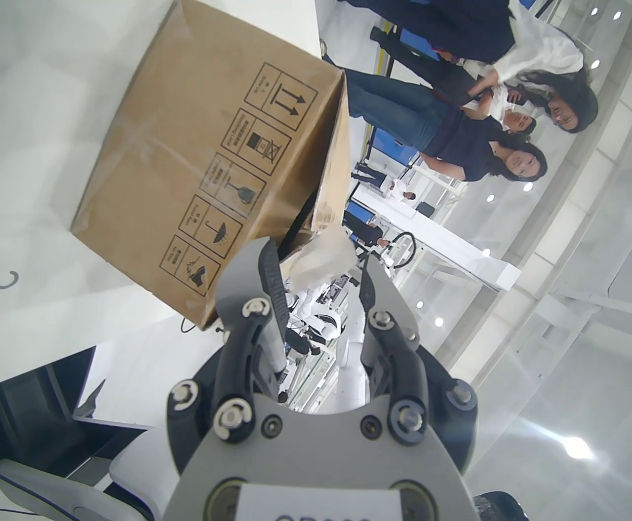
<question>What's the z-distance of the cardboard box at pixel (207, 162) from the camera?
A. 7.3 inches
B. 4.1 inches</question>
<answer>A</answer>
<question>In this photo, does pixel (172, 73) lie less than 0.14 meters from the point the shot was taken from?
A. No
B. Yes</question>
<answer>A</answer>
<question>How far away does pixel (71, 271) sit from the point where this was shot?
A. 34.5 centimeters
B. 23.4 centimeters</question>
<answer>B</answer>
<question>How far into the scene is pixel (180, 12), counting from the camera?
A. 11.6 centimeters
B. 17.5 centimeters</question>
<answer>B</answer>
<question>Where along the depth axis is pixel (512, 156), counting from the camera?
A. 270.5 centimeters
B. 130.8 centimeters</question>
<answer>B</answer>
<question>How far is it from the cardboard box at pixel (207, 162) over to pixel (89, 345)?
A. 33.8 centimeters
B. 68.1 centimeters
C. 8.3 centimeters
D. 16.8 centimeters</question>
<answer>A</answer>
